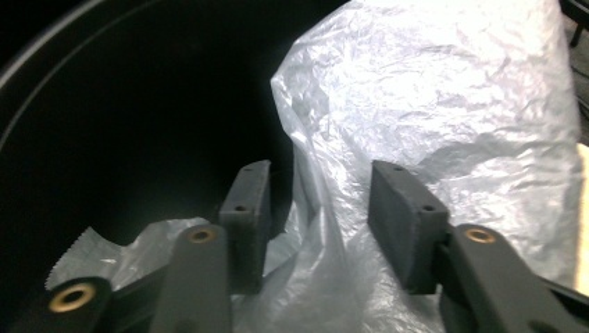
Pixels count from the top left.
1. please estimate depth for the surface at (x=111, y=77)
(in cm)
Around 18.4 cm.
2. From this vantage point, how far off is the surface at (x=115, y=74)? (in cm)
The camera is 18.5 cm from the surface at (x=115, y=74).
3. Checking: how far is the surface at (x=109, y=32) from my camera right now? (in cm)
Looks like 17.3 cm.
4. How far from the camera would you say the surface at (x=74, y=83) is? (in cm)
Around 17.5 cm.
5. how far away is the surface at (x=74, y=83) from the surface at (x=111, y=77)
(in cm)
They're about 2.0 cm apart.
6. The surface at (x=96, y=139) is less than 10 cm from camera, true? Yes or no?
No
